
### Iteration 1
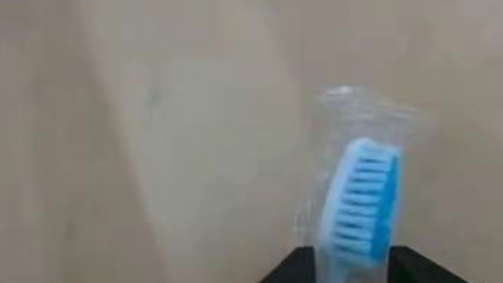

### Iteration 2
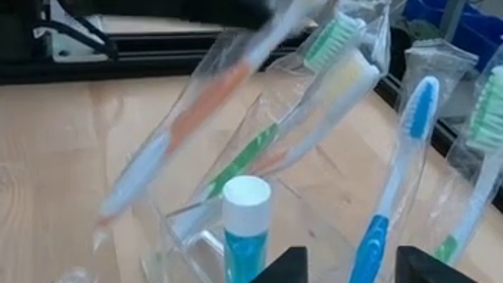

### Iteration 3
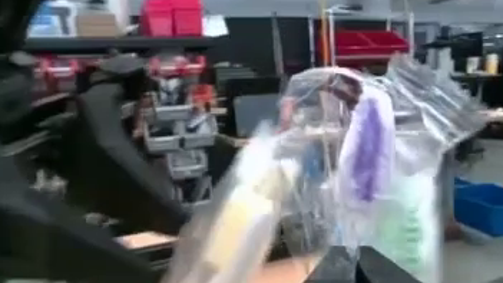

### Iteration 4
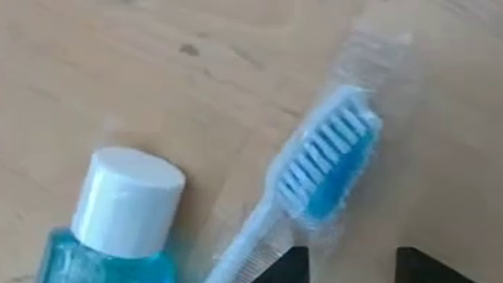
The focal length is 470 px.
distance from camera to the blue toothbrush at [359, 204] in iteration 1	11 centimeters
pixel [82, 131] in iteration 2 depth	41 centimeters
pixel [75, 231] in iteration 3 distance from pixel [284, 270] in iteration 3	33 centimeters
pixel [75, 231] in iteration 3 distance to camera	17 centimeters
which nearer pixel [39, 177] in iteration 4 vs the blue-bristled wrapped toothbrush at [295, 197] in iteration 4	The blue-bristled wrapped toothbrush at [295, 197] in iteration 4
